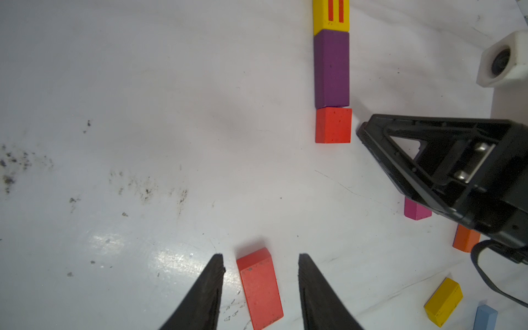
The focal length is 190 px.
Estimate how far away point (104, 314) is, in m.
0.135
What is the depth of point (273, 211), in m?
0.171
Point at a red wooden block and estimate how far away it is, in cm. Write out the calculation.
Pixel: (332, 118)
Edges: (316, 124), (351, 126)
Size in the image = sqrt((351 - 316)**2 + (126 - 124)**2) = 35 px
True size ~ 3.2 cm
Distance from the camera = focal length * true size / size in the image = 190 * 3.2 / 35 = 17.4 cm
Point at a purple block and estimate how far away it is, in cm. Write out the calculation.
Pixel: (330, 41)
Edges: (314, 69), (349, 68)
Size in the image = sqrt((349 - 314)**2 + (69 - 68)**2) = 35 px
True size ~ 3.1 cm
Distance from the camera = focal length * true size / size in the image = 190 * 3.1 / 35 = 16.8 cm
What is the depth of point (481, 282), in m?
0.315
